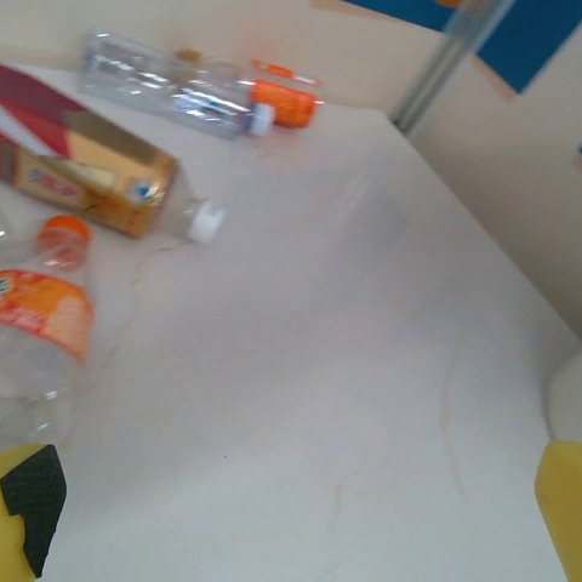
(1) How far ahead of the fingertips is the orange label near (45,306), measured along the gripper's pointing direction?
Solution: ~13.7 cm
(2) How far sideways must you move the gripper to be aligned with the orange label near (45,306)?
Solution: 12.3 cm left
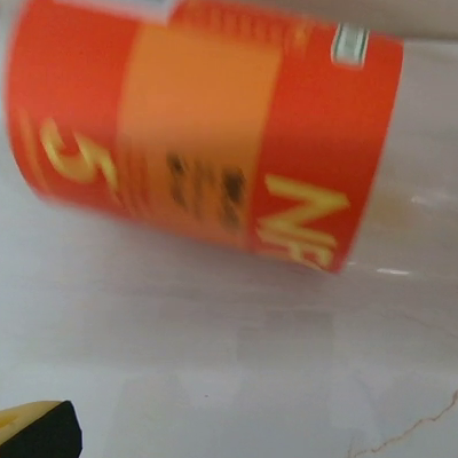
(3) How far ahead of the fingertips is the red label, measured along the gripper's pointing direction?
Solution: ~2.7 cm
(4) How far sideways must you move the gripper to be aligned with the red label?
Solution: 1.5 cm left
